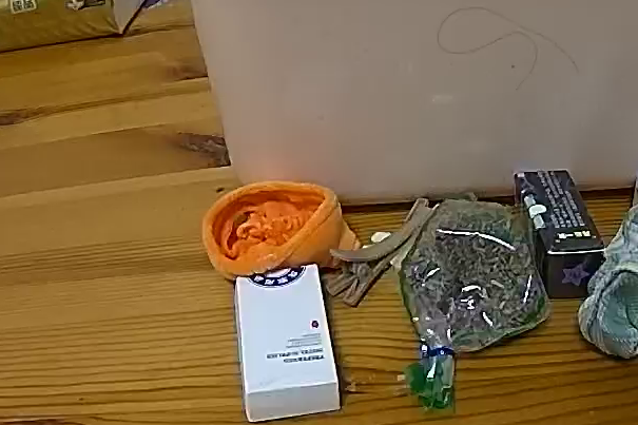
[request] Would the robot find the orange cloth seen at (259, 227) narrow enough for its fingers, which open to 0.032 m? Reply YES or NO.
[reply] NO
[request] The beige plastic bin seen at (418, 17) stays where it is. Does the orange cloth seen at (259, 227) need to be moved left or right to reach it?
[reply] Right
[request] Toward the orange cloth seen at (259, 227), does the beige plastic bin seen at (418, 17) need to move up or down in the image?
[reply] Down
